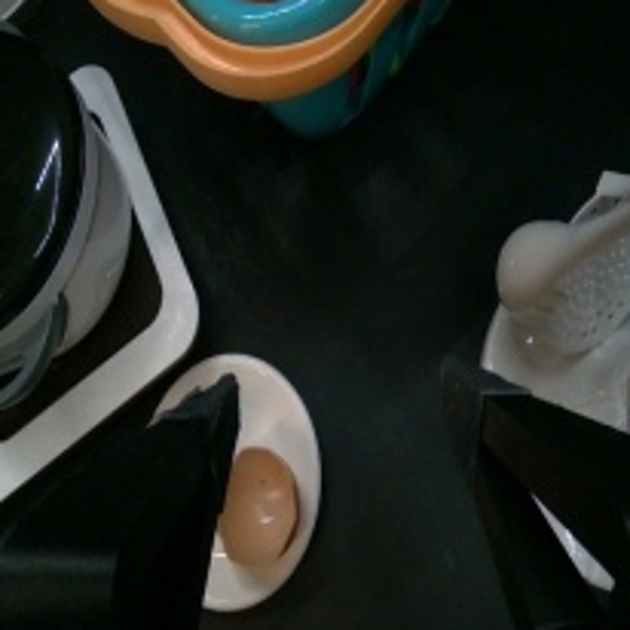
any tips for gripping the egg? Gently, with low grip force
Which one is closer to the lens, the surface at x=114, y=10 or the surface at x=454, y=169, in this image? The surface at x=114, y=10 is nearer.
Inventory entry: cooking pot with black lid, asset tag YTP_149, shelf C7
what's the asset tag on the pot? The pot's asset tag is YTP_149.
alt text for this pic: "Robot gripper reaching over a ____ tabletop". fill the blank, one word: Dark
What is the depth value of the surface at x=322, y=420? Around 26.2 cm.
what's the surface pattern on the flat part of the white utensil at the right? Lots of small holes
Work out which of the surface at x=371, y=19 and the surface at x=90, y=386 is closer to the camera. The surface at x=371, y=19 is nearer the lens.
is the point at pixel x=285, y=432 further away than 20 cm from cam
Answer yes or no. Yes
